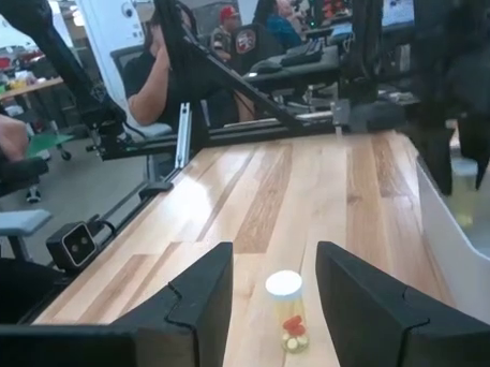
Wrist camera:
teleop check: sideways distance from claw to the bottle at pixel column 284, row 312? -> 21mm to the right
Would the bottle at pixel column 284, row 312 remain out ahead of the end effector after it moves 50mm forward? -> Yes
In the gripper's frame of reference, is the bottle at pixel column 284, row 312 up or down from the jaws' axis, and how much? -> 117mm down
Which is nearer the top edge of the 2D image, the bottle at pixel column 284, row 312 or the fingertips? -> The fingertips
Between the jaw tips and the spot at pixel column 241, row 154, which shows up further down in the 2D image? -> The jaw tips
